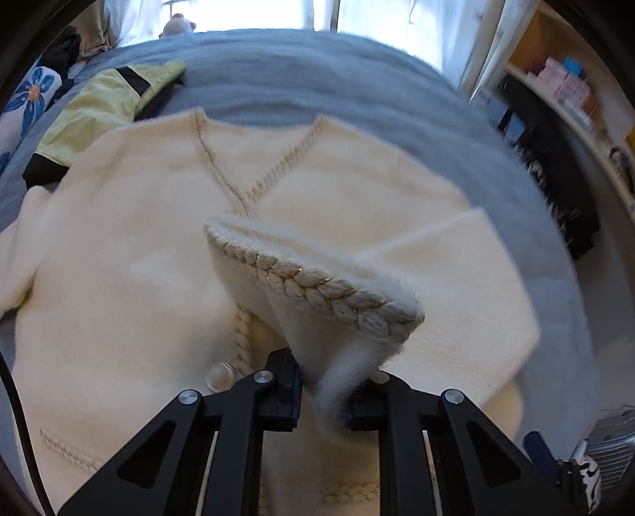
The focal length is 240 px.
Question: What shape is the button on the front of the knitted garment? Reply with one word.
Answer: Round

Question: The cream fuzzy cardigan at (118, 254) vs the grey-blue bed at (301, 91): is the first one farther from the camera? True or false?
Answer: false

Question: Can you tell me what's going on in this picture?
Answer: A black gripper is pinching part of a cream cardigan with braided trim that is spread out on a bed, with other clothing and a bright window behind it.

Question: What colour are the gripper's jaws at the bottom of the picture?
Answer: The gripper's jaws are black.

Question: From this vantage point, how far off is the surface at (324, 422), in meters?
Answer: 0.083 meters

Question: Please give distance of the cream fuzzy cardigan at (118, 254) from the grey-blue bed at (301, 91). In meters, please.
Answer: 0.367 meters

Question: What's the depth of the surface at (404, 363) in this frame, in meters?
Answer: 0.167 meters

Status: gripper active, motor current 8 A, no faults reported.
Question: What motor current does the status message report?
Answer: 8 A

